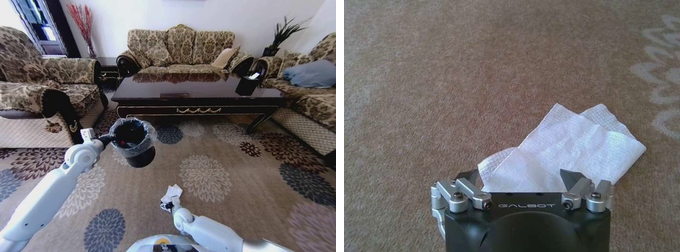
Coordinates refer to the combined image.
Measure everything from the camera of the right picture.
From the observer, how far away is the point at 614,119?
0.263 meters

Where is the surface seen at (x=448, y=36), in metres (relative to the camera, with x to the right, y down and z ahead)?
(-0.109, -0.163, 0.362)

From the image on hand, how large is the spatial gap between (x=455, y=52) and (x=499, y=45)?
7.3 centimetres

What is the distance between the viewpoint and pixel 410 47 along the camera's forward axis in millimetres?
351

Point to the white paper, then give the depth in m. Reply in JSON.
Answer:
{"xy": [570, 149], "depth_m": 0.239}

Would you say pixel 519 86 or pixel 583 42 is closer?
pixel 519 86

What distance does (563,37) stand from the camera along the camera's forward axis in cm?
35.3

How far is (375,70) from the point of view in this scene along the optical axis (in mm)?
325

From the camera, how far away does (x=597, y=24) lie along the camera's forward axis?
36.8 cm

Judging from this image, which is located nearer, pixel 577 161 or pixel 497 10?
pixel 577 161

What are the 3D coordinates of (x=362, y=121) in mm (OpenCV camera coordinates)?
(-200, -8, 277)

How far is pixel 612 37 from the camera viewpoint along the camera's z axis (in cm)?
35.1

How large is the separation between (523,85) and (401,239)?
238 mm

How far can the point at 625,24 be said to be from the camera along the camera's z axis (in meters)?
0.366

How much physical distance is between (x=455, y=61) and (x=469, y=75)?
0.040m

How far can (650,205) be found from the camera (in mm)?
212

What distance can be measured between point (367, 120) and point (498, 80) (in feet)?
0.620

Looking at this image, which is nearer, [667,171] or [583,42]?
[667,171]
